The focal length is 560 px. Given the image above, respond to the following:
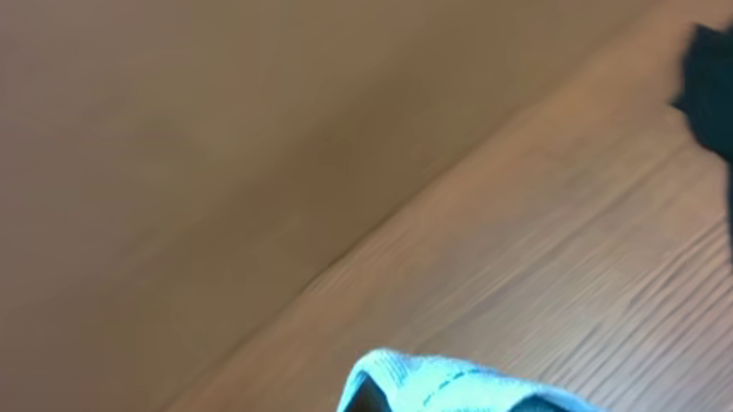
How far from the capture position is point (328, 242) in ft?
2.172

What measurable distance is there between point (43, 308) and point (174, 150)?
0.187 metres

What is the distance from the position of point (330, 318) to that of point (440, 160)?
23.1 centimetres

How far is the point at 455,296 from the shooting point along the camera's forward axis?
0.612 meters

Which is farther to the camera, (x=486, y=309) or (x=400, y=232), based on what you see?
(x=400, y=232)

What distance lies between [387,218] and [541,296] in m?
0.212

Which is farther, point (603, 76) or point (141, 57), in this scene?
point (603, 76)

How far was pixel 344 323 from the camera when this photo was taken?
0.665 metres

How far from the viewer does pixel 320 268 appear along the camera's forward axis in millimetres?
685

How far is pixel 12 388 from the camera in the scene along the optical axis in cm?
55.4

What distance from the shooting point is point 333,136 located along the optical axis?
0.562m

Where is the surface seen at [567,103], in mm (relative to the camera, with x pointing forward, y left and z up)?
(657, -244, 124)

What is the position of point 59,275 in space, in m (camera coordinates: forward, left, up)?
(0.501, 0.265, -0.060)

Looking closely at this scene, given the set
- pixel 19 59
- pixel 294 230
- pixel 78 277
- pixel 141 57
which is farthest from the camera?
pixel 294 230

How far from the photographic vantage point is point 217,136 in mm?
494

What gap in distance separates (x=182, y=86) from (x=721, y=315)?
50.3 cm

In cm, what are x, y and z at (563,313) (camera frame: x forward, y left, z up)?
(54.7, -19.8, -10.7)

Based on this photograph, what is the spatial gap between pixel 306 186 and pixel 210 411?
0.320 metres

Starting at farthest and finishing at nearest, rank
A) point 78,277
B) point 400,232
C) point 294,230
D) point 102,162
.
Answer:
point 400,232 → point 294,230 → point 78,277 → point 102,162

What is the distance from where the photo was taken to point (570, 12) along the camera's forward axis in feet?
2.015

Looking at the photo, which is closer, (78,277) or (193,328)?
(78,277)

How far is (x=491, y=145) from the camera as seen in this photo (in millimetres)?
681

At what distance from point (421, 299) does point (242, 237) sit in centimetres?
20.8
